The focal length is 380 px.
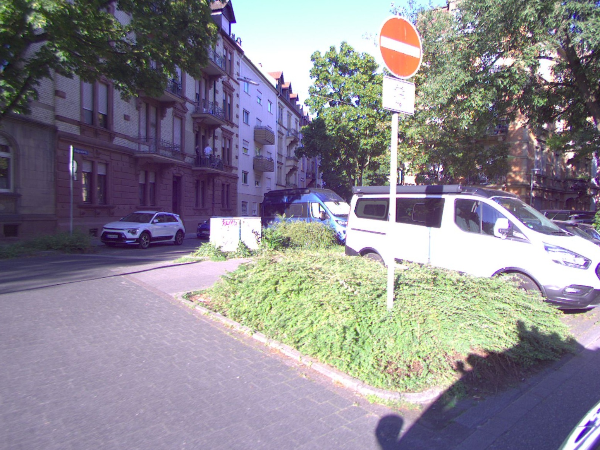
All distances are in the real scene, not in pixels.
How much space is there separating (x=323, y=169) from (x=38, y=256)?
24937 millimetres

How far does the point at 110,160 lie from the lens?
19.3 m

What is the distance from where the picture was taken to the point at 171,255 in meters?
12.6

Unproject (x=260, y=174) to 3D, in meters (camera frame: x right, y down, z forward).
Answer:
(-4.26, -5.34, 41.55)

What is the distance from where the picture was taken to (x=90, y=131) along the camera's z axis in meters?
18.0

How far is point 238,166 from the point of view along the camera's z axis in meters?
35.3

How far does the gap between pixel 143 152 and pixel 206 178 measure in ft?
29.6

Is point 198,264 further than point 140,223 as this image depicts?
No

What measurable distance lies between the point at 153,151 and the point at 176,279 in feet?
49.1

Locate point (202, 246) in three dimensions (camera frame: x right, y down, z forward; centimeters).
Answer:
(-291, 62, 1136)

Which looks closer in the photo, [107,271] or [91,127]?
[107,271]

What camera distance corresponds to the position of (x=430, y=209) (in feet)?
24.0

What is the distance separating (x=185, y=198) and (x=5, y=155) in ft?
41.5

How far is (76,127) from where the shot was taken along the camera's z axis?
1716cm

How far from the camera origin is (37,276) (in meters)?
7.39

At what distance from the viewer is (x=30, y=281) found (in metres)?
7.04

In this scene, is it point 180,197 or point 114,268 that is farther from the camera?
point 180,197

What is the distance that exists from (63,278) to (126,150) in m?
14.6

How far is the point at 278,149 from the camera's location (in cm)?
4824

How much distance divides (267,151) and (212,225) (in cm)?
3357

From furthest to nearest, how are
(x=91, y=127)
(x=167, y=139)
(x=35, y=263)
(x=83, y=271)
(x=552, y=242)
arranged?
(x=167, y=139)
(x=91, y=127)
(x=35, y=263)
(x=83, y=271)
(x=552, y=242)

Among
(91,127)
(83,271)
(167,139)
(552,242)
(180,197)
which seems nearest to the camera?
(552,242)

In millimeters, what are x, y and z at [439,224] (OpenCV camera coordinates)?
(2638, -18, 7321)
